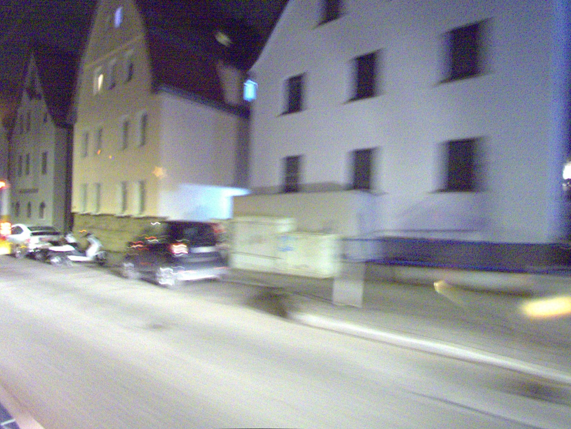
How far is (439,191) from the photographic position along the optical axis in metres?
10.5

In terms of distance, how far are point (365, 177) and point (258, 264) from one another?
4.62 metres

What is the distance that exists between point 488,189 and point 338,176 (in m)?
4.45

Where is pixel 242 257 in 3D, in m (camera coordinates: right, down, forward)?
(-1.34, 1.28, 10.94)

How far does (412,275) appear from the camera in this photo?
8.36 metres

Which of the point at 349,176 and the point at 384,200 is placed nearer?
the point at 384,200

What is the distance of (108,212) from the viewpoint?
1740 centimetres

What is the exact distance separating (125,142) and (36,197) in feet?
40.1

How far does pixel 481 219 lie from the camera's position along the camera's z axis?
9816mm

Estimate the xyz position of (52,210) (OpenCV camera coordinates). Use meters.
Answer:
(-15.09, -0.23, 22.08)

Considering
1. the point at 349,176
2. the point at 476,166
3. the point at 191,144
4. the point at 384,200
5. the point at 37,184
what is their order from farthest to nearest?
the point at 37,184, the point at 191,144, the point at 349,176, the point at 384,200, the point at 476,166

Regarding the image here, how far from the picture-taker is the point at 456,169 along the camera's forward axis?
10490mm

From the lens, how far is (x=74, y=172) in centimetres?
2012

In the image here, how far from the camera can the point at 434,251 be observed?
10500mm

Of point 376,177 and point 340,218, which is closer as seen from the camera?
point 340,218

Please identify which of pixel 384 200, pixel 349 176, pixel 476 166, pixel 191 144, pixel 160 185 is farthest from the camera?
pixel 191 144

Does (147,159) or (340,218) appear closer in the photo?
(340,218)

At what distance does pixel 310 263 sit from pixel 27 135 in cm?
2514

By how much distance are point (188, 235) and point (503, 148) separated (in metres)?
8.22

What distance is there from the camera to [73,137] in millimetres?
20137

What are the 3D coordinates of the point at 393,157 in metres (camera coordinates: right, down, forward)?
(3.33, -1.72, 11.26)

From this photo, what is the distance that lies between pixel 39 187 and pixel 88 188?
790 cm

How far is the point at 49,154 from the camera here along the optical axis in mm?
22486
